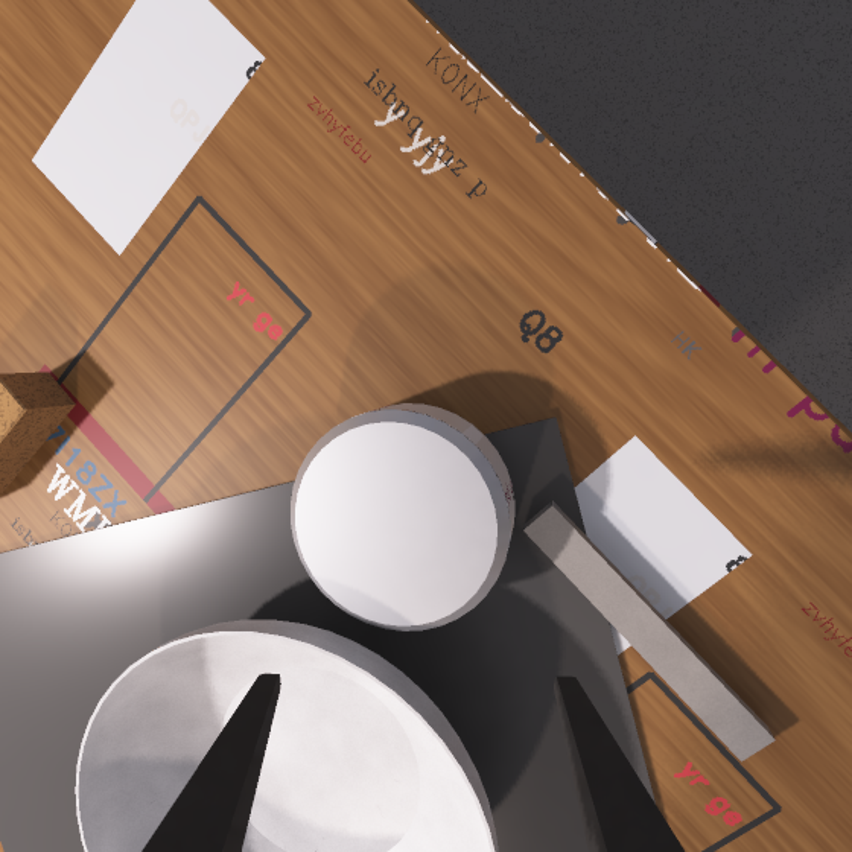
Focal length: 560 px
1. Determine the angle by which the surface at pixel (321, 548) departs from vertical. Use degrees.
90
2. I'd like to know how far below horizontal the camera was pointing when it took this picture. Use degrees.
75
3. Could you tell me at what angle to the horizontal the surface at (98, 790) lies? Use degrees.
78
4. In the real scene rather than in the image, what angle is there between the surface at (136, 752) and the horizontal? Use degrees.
51
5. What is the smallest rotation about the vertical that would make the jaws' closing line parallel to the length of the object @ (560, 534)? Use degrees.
45
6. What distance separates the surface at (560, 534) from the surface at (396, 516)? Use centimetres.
7
